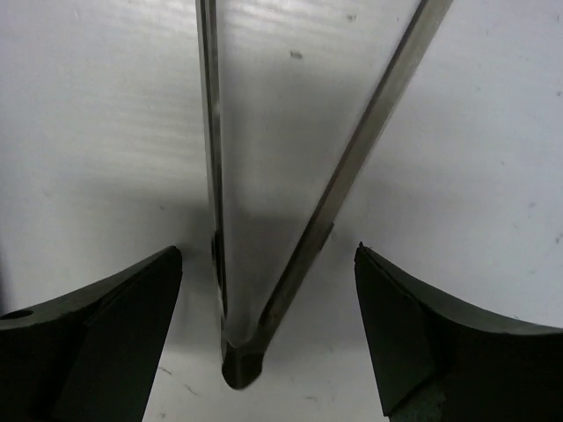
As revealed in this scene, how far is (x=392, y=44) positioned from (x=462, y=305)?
0.093 meters

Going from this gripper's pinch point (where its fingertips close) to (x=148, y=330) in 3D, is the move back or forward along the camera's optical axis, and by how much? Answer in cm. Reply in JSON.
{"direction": "back", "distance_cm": 3.8}

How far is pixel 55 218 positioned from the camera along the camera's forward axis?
14.1 cm

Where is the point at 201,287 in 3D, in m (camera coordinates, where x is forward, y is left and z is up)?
(0.158, 0.037, -0.032)

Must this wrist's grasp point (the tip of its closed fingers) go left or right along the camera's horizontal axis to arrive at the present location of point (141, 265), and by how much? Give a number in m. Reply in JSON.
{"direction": "left", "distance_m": 0.042}

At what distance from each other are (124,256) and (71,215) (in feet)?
0.088

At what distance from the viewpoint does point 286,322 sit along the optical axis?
0.170m

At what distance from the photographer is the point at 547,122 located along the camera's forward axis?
0.139 metres

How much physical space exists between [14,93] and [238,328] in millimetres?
132

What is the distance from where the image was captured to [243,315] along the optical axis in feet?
0.542

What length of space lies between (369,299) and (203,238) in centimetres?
7.3

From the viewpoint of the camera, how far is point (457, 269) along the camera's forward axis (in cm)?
16.5

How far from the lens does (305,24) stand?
0.395 ft

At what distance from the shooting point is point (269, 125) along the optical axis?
13.3cm

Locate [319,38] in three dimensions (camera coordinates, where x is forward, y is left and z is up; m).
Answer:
(0.122, -0.014, 0.064)

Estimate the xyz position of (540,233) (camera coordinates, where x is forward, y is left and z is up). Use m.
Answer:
(0.161, -0.122, -0.008)

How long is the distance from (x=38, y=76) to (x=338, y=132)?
111 millimetres

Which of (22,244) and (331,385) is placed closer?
(22,244)

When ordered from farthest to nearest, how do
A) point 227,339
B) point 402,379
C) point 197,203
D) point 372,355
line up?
1. point 227,339
2. point 197,203
3. point 372,355
4. point 402,379

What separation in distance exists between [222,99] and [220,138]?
0.56 inches

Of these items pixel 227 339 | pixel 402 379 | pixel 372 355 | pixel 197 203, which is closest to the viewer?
pixel 402 379

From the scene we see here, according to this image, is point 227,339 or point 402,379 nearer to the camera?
point 402,379

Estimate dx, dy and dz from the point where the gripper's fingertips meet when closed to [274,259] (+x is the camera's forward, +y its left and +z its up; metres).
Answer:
(0.005, -0.003, -0.003)

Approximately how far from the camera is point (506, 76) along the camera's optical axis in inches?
5.16

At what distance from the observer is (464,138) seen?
0.457 ft

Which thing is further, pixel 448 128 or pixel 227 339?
pixel 227 339

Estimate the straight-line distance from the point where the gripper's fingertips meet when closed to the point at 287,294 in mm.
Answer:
24
